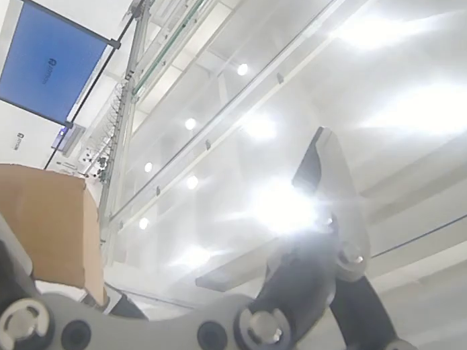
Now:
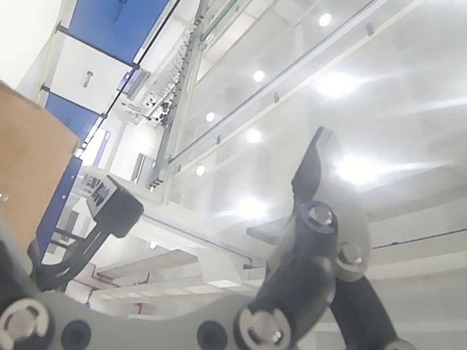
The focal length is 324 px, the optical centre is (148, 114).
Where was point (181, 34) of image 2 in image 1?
[113, 89]
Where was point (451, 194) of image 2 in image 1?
[371, 218]
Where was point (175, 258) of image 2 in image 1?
hidden
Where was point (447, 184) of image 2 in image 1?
[366, 209]
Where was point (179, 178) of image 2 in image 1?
[122, 235]
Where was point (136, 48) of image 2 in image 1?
[69, 106]
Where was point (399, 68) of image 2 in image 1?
[309, 109]
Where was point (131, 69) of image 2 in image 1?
[64, 127]
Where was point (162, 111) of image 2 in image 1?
[99, 166]
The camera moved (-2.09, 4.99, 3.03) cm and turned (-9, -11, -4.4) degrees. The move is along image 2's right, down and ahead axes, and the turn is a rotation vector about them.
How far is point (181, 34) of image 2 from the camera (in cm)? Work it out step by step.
In image 1: (113, 89)
Lens distortion: small
With the camera's turn undone = (113, 89) rotated by (9, 11, 4.4) degrees = (179, 36)
Disparity in x = 179 - 181 = -2 px, too small to triangulate
Depth: about 626.5 cm
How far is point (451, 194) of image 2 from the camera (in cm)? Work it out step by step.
In image 1: (371, 218)
Lens distortion: too large to triangulate
Depth: about 391.7 cm
